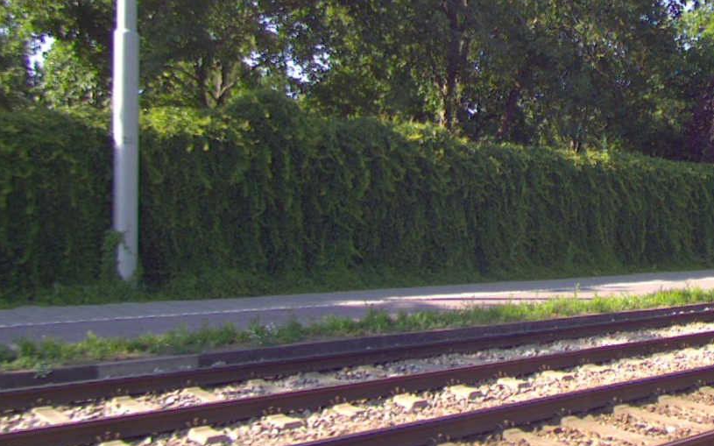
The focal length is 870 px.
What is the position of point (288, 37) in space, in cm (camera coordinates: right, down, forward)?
(-199, -542, 2687)

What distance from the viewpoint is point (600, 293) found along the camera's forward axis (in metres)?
15.4

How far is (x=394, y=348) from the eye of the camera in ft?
31.7

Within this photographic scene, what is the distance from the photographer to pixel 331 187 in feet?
53.3

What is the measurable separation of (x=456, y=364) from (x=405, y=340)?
1.40 meters

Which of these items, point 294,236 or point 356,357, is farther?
point 294,236

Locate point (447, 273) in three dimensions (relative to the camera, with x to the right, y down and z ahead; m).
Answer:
(1.83, 0.98, 17.31)

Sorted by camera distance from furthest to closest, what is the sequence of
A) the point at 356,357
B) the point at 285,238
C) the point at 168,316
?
the point at 285,238, the point at 168,316, the point at 356,357

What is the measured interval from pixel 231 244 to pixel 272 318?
3628 mm

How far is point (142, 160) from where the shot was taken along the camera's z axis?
1429 centimetres

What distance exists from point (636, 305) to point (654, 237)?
9.01 meters

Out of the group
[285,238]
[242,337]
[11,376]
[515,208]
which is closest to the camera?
[11,376]

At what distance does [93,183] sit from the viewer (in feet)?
46.0

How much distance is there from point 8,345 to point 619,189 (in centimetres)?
1571

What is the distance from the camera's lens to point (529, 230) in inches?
758

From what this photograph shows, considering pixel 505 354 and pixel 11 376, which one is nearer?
pixel 11 376

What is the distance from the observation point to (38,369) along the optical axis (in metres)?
8.35

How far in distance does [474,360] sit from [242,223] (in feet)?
21.8

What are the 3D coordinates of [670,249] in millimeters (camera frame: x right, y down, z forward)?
(8328, 668, 22229)

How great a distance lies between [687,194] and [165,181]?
14.4 metres

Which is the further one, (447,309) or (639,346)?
(447,309)

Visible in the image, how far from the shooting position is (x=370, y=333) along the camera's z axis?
10.7 m

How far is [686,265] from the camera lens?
22.1 m
